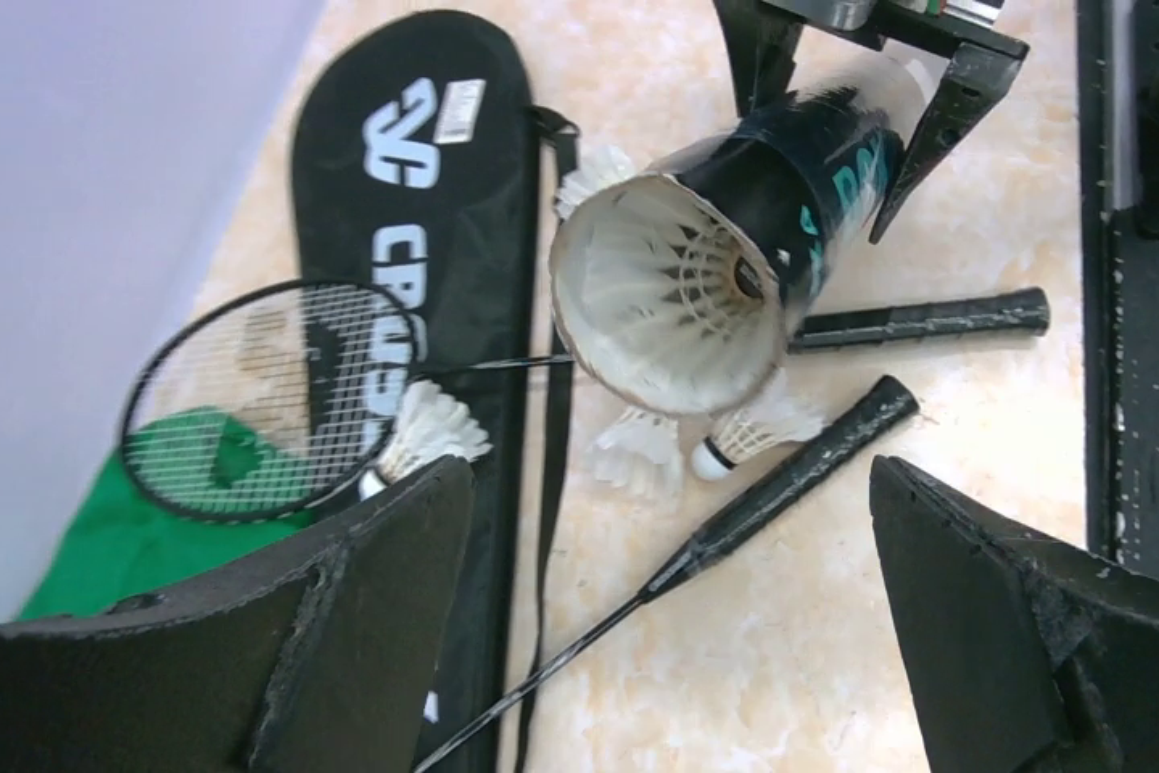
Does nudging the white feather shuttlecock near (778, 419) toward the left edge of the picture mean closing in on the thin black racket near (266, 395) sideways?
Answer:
yes
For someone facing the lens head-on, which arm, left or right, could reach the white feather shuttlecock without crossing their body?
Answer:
left
